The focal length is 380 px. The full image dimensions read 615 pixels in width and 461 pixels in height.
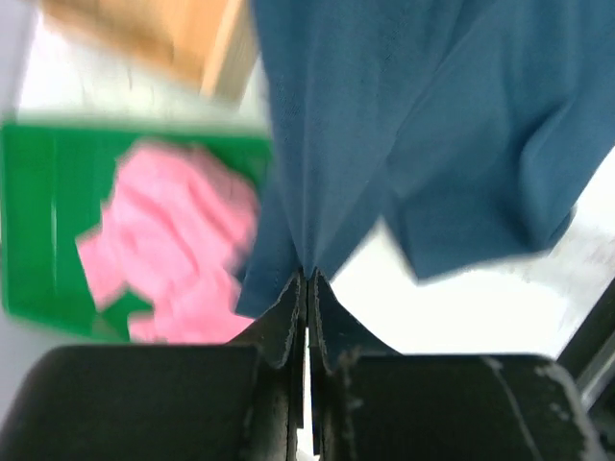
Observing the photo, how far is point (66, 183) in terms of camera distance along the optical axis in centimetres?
49.1

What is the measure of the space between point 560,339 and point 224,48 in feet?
1.31

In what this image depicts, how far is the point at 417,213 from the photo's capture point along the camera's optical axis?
334 millimetres

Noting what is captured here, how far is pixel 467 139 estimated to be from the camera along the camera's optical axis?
300mm

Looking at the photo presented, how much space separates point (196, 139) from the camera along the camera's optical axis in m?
0.35

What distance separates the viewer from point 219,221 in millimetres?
348

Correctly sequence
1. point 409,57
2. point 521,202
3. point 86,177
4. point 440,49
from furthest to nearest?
point 86,177
point 521,202
point 440,49
point 409,57

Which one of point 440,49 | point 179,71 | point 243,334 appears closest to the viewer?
point 243,334

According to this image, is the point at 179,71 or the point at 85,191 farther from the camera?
the point at 85,191

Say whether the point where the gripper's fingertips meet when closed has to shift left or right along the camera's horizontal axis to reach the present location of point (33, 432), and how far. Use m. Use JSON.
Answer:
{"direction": "left", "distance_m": 0.021}

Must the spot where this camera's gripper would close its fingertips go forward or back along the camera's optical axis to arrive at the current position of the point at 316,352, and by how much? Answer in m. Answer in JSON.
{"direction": "back", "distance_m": 0.074}

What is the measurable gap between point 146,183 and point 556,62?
383mm

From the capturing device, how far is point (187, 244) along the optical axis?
37.9cm

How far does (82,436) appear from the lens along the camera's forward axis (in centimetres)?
3.0

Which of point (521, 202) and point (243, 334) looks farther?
point (521, 202)

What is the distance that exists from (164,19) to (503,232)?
412 millimetres

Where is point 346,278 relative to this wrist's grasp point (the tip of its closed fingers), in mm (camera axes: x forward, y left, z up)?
(236, -36, -29)

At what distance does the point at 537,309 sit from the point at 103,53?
550mm

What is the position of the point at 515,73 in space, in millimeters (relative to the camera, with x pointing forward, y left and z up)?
(283, -154, 120)

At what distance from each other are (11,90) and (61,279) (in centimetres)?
26.3

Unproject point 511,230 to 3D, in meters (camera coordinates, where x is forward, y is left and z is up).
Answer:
(0.314, -0.167, 0.001)

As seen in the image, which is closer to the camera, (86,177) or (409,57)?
(409,57)

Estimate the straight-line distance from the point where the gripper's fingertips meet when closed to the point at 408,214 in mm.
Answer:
209

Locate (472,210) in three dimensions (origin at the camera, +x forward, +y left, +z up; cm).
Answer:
(32.3, -13.7, 1.8)

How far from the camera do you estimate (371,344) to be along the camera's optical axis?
8.1 cm

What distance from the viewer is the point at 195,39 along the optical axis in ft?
1.32

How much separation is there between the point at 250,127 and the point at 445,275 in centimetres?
24.7
